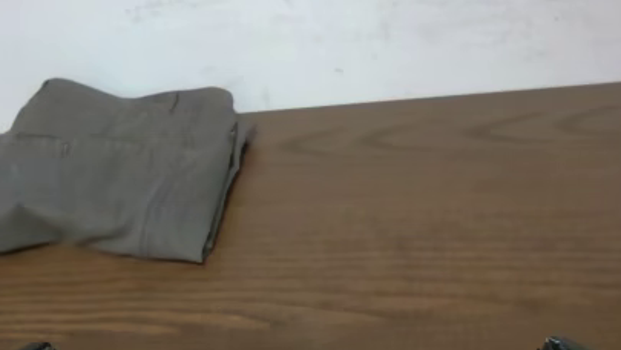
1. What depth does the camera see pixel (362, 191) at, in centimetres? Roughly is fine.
Approximately 44 centimetres
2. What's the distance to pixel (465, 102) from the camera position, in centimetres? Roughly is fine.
Approximately 57 centimetres
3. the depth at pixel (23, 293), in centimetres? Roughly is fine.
Approximately 36 centimetres
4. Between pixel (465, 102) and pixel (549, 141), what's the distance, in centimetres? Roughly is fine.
Approximately 11 centimetres
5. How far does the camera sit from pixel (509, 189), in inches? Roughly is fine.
Approximately 17 inches
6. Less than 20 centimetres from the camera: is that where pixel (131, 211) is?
No
